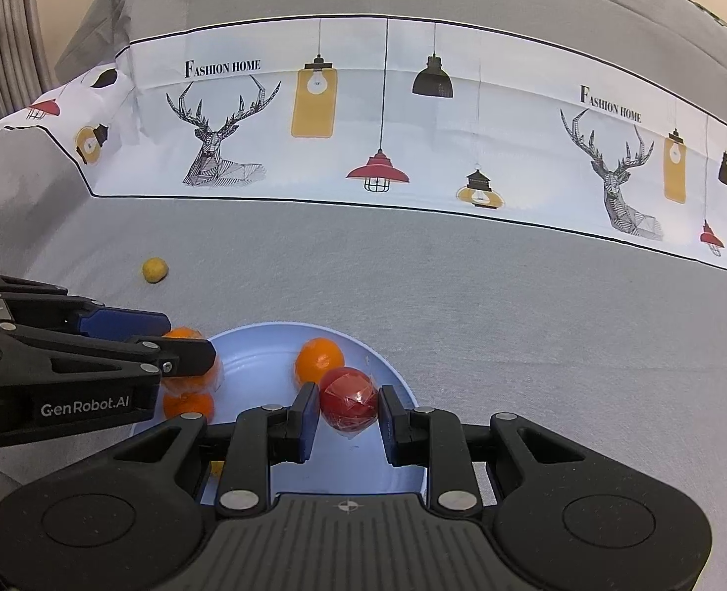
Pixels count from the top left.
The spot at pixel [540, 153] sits 47.0 cm from the camera.
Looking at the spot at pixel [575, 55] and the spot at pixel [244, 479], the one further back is the spot at pixel [575, 55].
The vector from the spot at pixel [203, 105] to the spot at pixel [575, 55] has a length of 59.0 cm.
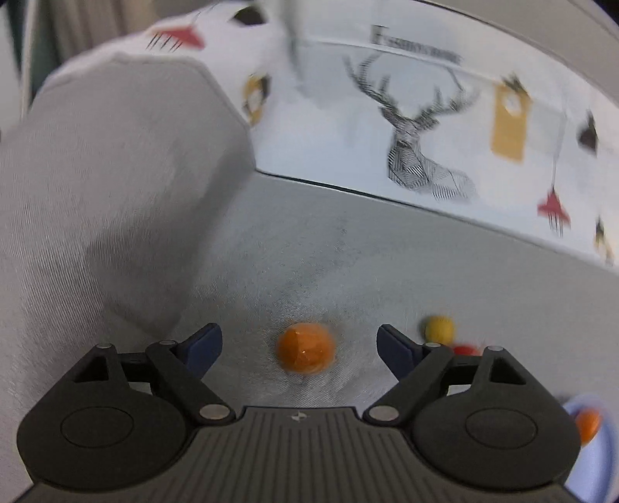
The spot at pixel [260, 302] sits 23.7 cm from the camera.
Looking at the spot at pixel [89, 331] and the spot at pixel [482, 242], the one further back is the spot at pixel [482, 242].
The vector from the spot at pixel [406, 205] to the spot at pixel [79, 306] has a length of 31.8 cm.
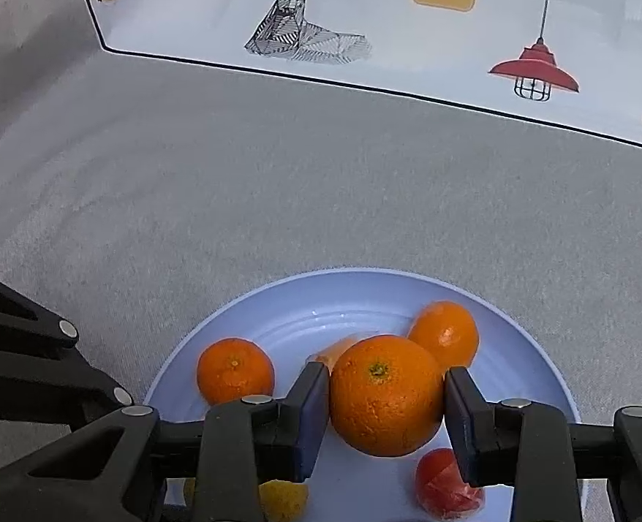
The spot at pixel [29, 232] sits 35.7 cm from the camera.
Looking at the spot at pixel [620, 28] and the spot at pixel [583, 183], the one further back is the spot at pixel [620, 28].
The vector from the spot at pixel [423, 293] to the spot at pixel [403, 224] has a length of 7.5 cm.
